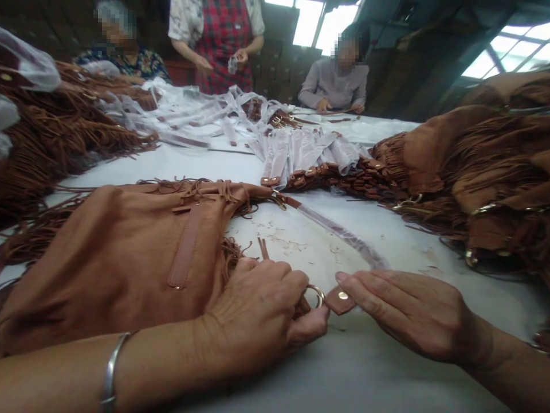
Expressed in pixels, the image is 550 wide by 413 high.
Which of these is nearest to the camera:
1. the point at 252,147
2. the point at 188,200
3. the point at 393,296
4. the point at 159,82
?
the point at 393,296

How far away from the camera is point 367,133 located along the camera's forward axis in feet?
3.058

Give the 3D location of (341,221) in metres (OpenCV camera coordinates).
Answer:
(0.136, 0.042, 0.385)

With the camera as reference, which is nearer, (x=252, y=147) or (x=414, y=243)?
(x=414, y=243)

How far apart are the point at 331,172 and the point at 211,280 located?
386 millimetres

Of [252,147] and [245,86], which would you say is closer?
[252,147]

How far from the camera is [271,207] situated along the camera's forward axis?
38.6 cm

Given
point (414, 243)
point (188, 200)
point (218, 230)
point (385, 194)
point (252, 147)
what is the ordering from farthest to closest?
point (252, 147)
point (385, 194)
point (414, 243)
point (188, 200)
point (218, 230)

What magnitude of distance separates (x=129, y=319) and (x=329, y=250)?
0.917 feet

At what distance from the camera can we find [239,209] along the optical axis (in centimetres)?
34.6

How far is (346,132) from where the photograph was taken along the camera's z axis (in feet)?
2.960

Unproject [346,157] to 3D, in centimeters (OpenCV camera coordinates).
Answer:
(14.8, -13.6, 39.2)

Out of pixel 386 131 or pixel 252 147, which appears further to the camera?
pixel 386 131

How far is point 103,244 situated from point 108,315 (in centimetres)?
10.0

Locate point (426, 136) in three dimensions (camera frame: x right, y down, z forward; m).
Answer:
(0.341, -0.210, 0.435)

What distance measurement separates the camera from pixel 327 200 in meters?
0.449

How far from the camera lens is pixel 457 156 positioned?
0.435 meters

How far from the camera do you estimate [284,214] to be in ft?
1.229

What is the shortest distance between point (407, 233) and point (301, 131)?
487 mm

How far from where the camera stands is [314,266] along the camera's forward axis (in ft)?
0.930

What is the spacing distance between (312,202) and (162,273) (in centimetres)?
33.3

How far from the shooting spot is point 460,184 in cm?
38.2

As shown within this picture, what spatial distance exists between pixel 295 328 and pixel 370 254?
5.70 inches
